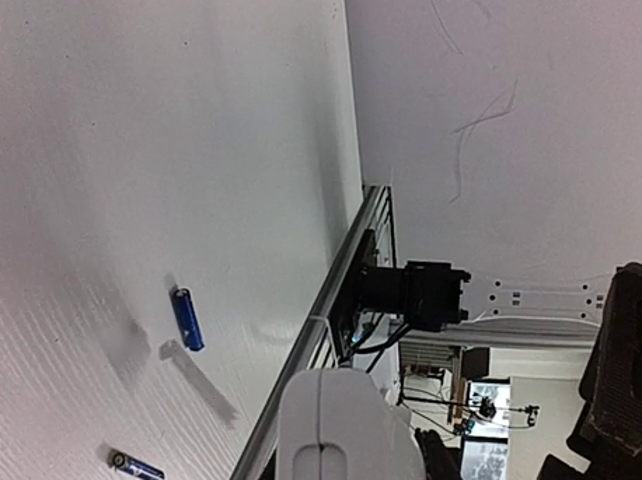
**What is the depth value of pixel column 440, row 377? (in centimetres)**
Estimated at 322.0 cm.

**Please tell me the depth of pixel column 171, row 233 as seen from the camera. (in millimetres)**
Estimated at 281 mm.

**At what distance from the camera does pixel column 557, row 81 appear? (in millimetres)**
I'd estimate 571 mm.

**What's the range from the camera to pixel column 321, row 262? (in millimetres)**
Around 554 mm.

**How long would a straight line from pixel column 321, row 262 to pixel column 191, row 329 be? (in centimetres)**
I'd say 27.5 cm.

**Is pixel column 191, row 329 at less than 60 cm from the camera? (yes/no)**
Yes

